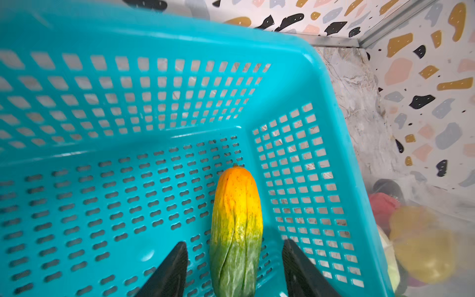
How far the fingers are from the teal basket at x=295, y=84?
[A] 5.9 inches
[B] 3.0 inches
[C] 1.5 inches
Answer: A
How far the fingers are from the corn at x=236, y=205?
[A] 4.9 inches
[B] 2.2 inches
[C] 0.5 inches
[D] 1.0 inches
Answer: B
